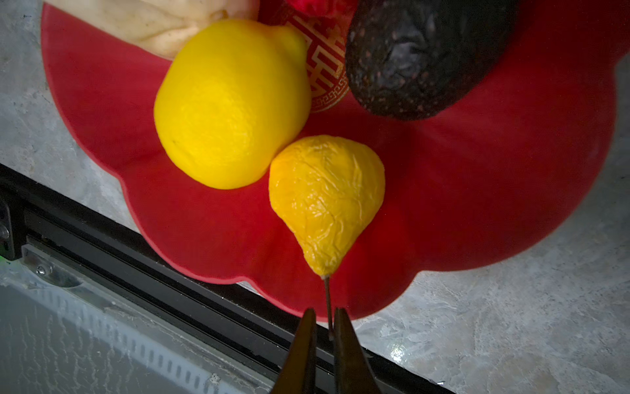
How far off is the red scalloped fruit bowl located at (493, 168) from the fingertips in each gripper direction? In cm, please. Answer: right 7.6cm, up 5.3cm, forward 3.0cm
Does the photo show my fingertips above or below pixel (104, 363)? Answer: above
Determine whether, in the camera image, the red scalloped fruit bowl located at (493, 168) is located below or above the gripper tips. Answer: above
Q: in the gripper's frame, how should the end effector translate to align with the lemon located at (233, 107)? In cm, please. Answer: left 3.4cm, up 7.7cm
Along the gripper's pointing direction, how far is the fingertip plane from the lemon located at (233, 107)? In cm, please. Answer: about 3.0cm
